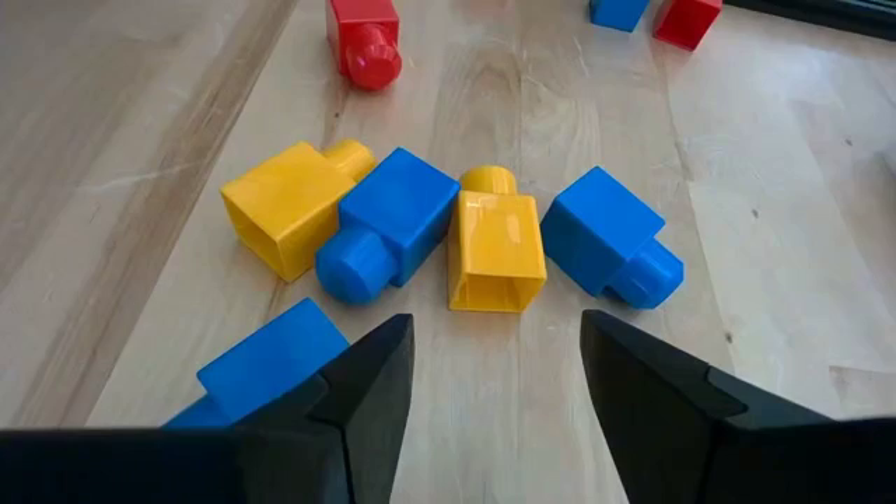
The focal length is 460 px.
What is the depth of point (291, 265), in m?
0.168
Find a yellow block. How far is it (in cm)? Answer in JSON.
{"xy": [282, 200], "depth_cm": 16.0}
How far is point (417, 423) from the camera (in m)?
0.157
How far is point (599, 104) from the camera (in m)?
0.270
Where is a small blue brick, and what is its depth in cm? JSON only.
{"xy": [602, 226], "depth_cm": 17.8}
